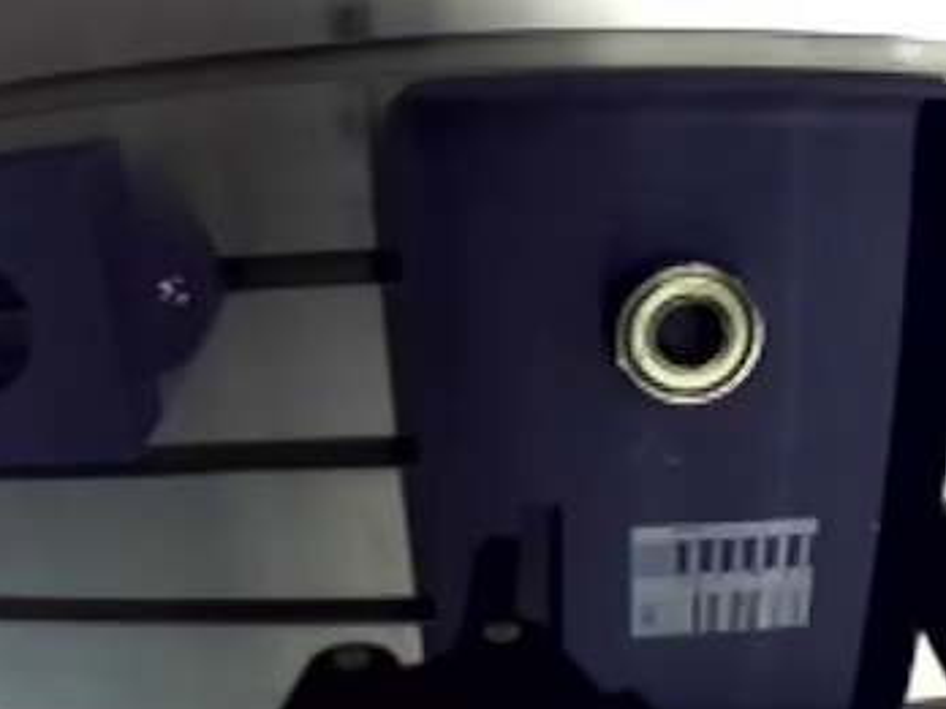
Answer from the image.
Operator: I'm trying to figure out the layout here. Is the white label on the left or the right of the shallow rectangular tray @ (501, 319) in the photo?
Robot: right
Operator: Horizontal direction for moving the bearing to the shallow rectangular tray @ (501, 319)? (left/right)
Robot: left
Operator: I need the image direction: is the white label up or down from the bearing in this shot?
Robot: down
